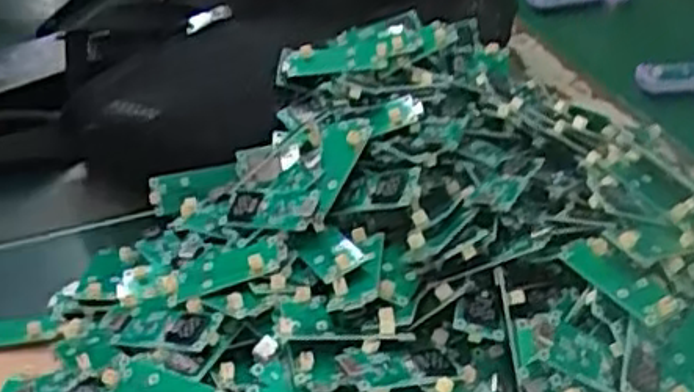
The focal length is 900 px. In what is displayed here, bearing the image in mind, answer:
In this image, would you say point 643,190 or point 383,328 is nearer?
point 383,328

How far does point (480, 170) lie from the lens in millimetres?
389

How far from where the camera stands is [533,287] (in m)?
0.36

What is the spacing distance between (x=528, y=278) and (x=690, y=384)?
72 mm

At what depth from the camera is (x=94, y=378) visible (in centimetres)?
34.2

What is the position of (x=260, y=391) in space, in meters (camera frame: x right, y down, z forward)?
(-0.030, 0.069, 0.322)

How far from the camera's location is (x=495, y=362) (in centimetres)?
34.4

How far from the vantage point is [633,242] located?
33.4 cm

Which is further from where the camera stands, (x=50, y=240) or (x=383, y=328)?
(x=50, y=240)

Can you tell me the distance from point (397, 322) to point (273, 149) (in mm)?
117

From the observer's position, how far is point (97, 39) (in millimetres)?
505

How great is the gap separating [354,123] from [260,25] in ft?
0.43

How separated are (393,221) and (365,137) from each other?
41 mm

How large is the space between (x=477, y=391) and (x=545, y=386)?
2.6 centimetres

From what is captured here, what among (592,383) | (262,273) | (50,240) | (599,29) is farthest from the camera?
(599,29)

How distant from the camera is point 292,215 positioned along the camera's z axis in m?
0.37

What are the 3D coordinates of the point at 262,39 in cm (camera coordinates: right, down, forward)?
(-4.7, -8.6, 50.2)

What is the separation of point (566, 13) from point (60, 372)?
19.11 inches

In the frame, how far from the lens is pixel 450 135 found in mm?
393

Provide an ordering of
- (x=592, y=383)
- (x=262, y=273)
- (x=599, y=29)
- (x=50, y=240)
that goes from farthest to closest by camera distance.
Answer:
(x=599, y=29), (x=50, y=240), (x=262, y=273), (x=592, y=383)

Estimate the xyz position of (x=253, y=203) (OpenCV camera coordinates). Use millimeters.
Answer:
(-40, 3, 386)

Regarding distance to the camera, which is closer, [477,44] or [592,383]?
[592,383]

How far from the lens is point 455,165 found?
16.07 inches
